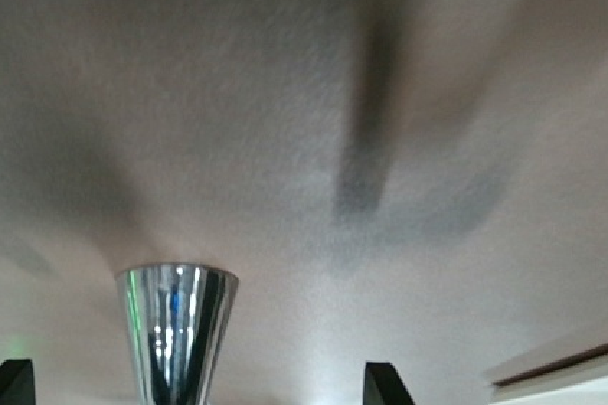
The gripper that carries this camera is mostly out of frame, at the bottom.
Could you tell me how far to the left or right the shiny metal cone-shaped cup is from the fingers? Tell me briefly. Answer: 0.6 cm left, roughly.
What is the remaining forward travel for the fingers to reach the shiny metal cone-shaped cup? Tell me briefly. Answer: 0.9 cm ahead.
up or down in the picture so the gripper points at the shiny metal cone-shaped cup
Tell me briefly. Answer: In the picture, up.
